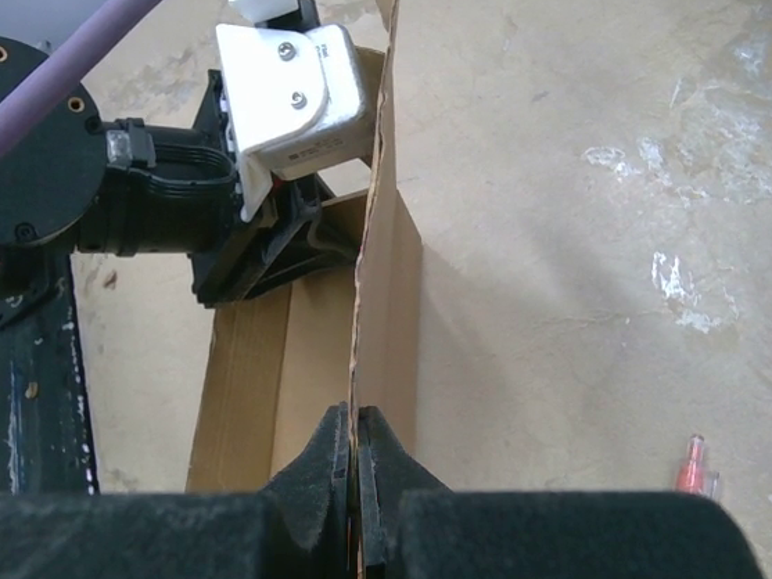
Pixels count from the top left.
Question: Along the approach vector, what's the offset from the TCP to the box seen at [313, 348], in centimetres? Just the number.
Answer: 13.8

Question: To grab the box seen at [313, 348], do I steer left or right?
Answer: left

